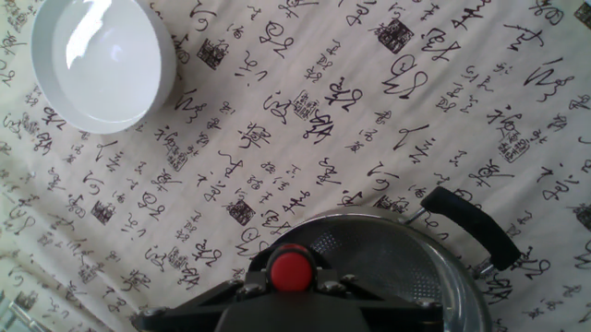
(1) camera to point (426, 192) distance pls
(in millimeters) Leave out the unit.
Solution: 510
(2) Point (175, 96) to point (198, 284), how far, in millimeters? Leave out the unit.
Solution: 283
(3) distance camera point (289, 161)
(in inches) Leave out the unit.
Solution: 21.7
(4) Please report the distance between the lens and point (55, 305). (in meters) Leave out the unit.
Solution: 0.687
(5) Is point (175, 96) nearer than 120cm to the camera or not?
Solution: Yes
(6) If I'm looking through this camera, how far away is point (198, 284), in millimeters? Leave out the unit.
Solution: 635
